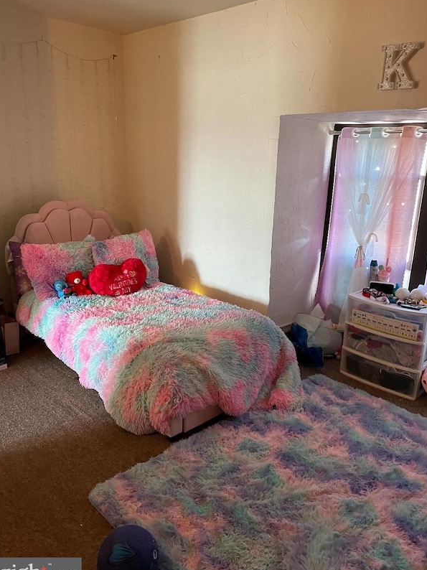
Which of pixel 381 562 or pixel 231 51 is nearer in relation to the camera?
pixel 381 562

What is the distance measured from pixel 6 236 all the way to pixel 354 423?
2752 millimetres

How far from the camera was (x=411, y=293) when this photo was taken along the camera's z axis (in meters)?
2.99

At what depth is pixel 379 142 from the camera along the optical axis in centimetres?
322

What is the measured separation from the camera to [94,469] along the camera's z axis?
2127 millimetres

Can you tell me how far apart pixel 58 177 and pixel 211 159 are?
4.10 feet

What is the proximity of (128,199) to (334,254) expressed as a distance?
1881 millimetres

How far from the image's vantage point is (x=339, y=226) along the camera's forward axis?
11.8ft

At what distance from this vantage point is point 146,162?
13.1 feet

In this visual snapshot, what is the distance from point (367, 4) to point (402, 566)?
8.41ft

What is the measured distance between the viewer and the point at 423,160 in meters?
3.09

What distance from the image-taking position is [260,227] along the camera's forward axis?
127 inches

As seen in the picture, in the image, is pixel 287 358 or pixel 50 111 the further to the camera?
pixel 50 111

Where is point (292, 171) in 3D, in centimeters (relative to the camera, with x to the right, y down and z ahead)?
(55, -79, 322)

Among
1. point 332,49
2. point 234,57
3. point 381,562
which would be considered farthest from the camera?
point 234,57

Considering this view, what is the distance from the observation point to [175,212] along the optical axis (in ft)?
12.6

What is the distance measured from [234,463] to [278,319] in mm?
1497

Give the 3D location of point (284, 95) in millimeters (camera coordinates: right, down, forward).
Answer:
(442, -1175, 2899)

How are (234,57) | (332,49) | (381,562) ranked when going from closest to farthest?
(381,562), (332,49), (234,57)

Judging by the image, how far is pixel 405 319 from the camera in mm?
2855

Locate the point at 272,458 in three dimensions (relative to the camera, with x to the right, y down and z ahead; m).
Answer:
(0.28, 0.82, 2.21)

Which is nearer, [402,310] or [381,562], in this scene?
[381,562]

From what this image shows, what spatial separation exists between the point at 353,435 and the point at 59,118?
3.07 m
